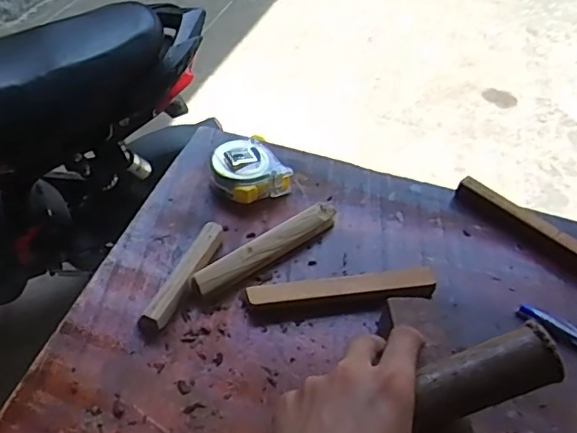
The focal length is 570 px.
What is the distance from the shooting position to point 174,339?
430 mm

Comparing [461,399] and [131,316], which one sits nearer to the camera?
[461,399]

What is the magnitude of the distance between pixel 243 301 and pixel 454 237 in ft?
0.69

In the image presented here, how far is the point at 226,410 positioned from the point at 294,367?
60 mm

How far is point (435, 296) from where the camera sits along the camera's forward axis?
1.607 ft

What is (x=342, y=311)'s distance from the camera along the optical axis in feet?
1.51

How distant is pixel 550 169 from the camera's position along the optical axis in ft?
7.92

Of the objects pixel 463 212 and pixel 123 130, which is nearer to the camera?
pixel 463 212

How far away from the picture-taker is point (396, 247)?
0.52 m

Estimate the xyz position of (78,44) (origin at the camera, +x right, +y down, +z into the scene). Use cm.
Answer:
(-40.1, -32.7, 104.7)

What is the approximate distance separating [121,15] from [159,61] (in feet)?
0.47

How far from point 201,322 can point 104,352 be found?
7.5 cm

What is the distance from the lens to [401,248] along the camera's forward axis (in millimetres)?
519

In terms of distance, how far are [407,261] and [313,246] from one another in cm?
8.3

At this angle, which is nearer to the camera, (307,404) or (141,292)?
(307,404)

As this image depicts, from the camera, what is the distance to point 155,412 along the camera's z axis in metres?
0.39

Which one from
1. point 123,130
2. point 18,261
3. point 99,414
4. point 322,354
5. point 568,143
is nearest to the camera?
point 99,414

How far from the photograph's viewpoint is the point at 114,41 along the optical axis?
1057mm

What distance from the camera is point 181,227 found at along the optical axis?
0.51 metres

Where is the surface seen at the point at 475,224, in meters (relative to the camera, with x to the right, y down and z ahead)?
(0.178, 0.008, 0.553)

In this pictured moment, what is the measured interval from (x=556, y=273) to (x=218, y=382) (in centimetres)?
32.5

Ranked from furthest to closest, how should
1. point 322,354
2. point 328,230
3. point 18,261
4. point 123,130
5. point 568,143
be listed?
point 568,143, point 18,261, point 123,130, point 328,230, point 322,354

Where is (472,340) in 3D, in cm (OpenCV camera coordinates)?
(14.6, 9.9, 46.5)
